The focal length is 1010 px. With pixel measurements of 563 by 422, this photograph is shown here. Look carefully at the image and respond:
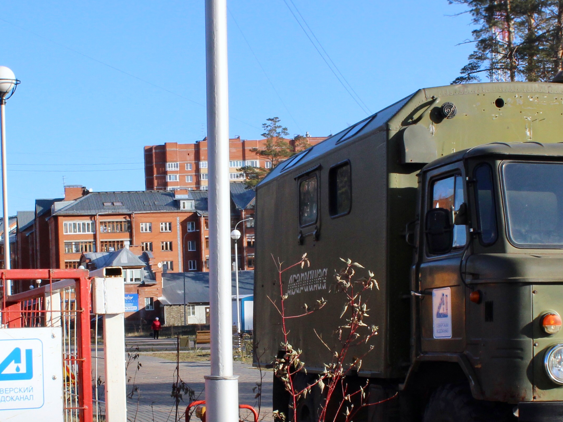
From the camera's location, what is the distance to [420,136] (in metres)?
7.59

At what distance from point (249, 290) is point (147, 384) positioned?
34.2 meters

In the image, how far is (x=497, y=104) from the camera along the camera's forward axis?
790 cm

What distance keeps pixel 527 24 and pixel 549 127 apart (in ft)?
84.8

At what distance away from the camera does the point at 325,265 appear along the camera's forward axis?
905 centimetres

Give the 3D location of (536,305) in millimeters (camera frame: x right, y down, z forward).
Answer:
(1490, 556, 5967)

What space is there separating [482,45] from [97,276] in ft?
100

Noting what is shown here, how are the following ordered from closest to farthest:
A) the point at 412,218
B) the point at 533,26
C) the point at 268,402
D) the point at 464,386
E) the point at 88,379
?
1. the point at 88,379
2. the point at 464,386
3. the point at 412,218
4. the point at 268,402
5. the point at 533,26

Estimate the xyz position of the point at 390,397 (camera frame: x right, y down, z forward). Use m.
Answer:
(0.79, 1.35, 7.27)

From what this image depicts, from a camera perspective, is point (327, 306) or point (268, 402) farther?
point (268, 402)

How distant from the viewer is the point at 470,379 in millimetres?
6270

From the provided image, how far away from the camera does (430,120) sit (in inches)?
308

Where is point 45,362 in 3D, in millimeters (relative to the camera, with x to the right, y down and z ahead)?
(-820, 526, 3457)

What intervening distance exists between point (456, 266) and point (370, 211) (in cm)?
149

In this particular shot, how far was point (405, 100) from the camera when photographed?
7.94 meters

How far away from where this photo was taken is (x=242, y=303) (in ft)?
137

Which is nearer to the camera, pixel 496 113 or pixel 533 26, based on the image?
pixel 496 113

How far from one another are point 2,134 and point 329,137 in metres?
9.04

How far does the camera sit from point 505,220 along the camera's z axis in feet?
21.2

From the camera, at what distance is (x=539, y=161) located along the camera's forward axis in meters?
6.72

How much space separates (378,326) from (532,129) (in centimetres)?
190

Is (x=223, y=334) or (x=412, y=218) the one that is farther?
(x=412, y=218)

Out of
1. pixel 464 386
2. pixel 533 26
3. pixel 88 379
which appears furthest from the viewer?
pixel 533 26
